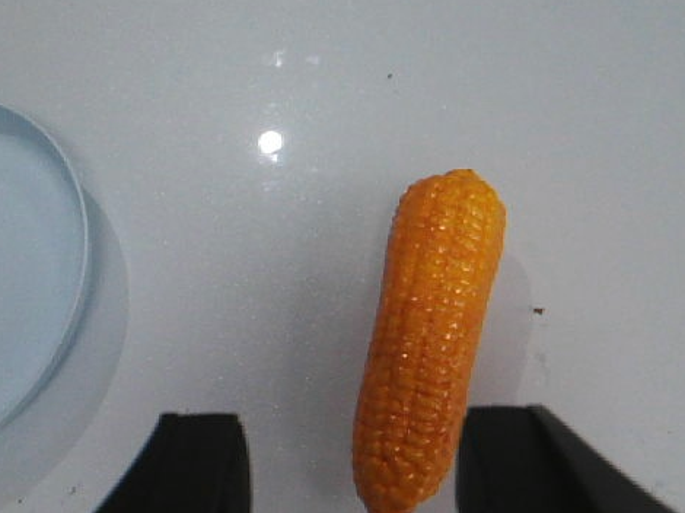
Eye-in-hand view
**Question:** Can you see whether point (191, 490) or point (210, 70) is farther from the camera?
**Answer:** point (210, 70)

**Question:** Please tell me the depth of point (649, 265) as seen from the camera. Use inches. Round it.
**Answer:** roughly 12 inches

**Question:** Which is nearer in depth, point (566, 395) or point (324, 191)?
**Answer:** point (566, 395)

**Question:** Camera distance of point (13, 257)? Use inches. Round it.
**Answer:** roughly 13 inches

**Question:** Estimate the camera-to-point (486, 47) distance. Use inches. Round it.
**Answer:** roughly 14 inches

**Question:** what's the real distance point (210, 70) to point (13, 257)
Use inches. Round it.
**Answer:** roughly 5 inches

